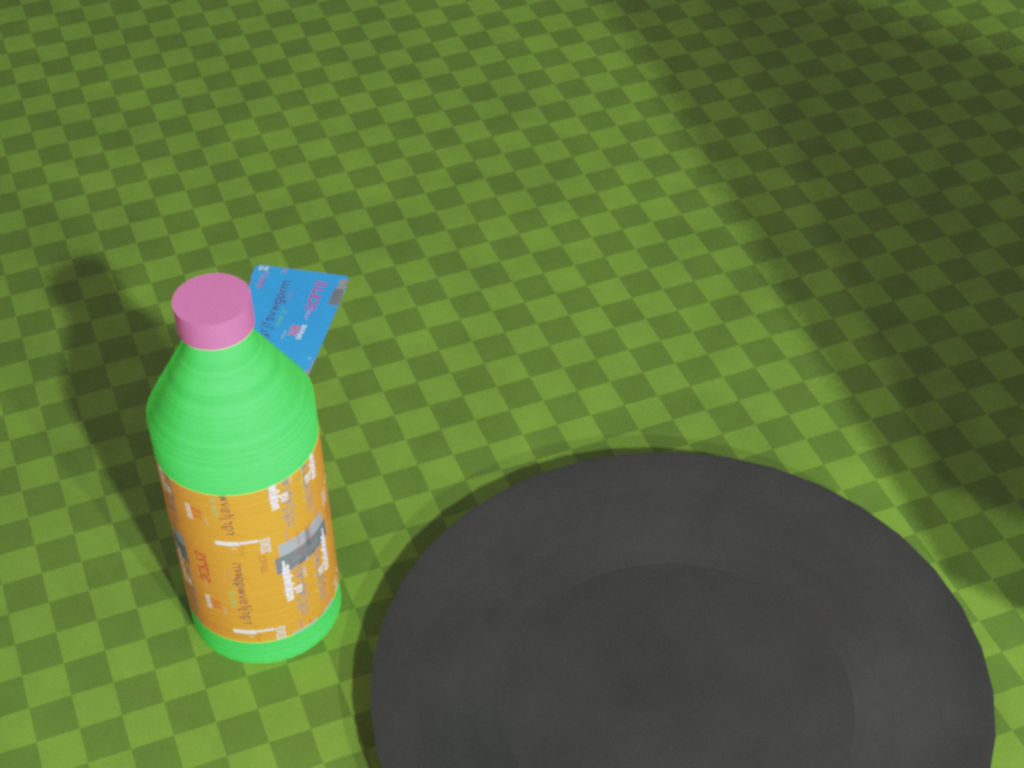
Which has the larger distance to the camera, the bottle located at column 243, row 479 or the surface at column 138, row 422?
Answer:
surface at column 138, row 422
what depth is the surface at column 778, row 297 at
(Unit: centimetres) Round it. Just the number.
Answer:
93
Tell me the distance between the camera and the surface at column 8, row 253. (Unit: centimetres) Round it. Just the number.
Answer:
97
